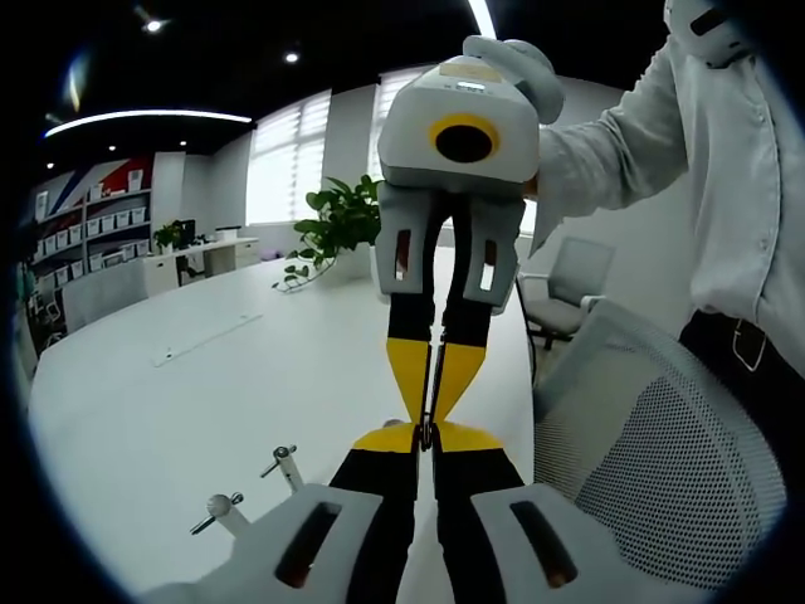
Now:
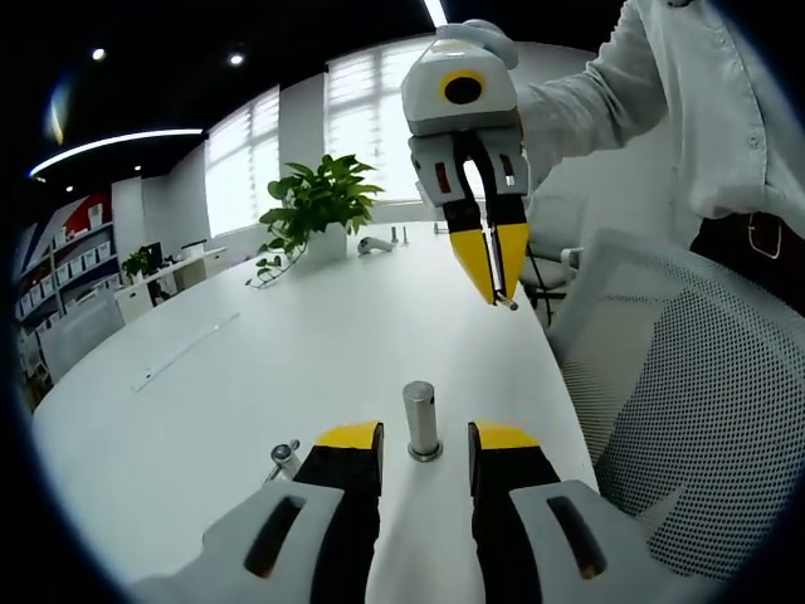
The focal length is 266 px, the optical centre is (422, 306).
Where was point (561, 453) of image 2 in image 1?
hidden
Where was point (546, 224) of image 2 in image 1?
[571, 267]
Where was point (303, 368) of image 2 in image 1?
[312, 381]
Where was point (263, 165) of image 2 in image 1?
[306, 165]
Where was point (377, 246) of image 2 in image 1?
hidden
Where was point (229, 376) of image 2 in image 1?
[245, 374]
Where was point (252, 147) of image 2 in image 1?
[298, 146]
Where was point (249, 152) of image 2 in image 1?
[295, 150]
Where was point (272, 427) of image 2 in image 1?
[276, 427]
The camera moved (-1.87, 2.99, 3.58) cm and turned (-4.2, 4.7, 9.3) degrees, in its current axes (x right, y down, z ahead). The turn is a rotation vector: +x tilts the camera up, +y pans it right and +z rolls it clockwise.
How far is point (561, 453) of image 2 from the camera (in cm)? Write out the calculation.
Same point in image 1: hidden, so can't triangulate
Depth by eye ≈ 15.8 cm
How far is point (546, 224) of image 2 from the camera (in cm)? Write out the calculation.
Same point in image 1: (571, 267)
Lens distortion: too large to triangulate
Depth by eye ≈ 166.6 cm
